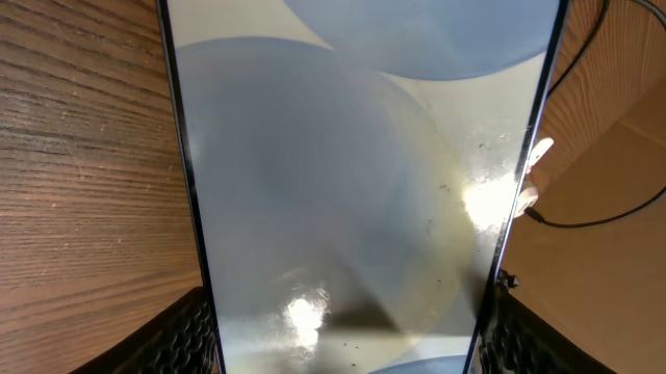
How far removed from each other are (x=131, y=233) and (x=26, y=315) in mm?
68

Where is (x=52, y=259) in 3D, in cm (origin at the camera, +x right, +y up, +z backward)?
(-13.4, -3.4, -15.9)

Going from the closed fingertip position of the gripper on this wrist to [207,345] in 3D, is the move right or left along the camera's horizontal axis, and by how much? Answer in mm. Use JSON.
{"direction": "left", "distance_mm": 32}

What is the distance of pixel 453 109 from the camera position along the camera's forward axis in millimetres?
69

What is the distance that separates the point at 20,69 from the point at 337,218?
0.370 feet

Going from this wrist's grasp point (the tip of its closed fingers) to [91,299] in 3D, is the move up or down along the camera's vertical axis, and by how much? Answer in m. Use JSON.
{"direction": "down", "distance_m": 0.030}

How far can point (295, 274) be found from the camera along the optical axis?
0.086 m

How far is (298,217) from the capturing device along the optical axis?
3.14 inches

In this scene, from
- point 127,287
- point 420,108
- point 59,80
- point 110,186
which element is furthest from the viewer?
point 127,287

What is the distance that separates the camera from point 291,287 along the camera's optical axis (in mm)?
87

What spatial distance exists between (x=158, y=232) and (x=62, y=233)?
43mm

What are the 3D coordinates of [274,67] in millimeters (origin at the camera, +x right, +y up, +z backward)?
(-12, 24, -67)

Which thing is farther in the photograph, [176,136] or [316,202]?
[176,136]

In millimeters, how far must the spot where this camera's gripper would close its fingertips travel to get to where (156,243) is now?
138

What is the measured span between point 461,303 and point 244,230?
0.196ft

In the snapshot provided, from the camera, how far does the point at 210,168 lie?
7.6 centimetres

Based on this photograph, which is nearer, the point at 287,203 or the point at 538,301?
the point at 287,203

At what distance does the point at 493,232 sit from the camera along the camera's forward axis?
0.264ft

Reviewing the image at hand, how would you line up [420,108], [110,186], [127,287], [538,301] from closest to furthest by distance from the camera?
[420,108] < [110,186] < [127,287] < [538,301]

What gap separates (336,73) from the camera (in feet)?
0.219

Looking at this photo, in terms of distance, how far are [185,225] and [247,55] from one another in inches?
6.01

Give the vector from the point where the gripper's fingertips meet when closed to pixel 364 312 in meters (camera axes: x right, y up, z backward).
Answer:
(0.009, 0.000, 0.005)

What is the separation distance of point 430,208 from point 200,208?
54mm

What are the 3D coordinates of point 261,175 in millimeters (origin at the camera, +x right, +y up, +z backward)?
(-16, 3, -76)

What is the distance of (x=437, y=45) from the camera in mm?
64

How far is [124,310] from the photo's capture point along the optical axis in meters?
0.214
